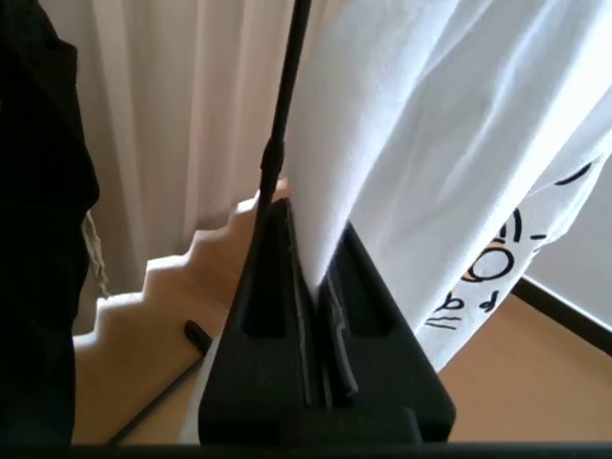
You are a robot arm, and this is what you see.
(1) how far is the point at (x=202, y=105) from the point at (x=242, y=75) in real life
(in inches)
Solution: 5.1 inches
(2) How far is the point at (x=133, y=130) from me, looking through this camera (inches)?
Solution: 34.4 inches
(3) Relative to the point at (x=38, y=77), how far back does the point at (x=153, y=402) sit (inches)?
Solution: 29.8 inches
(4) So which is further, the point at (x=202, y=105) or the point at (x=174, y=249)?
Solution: The point at (x=174, y=249)
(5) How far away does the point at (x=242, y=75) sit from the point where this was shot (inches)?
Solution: 39.8 inches
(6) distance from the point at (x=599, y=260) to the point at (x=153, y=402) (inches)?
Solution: 52.6 inches
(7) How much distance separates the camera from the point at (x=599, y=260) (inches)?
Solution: 49.8 inches
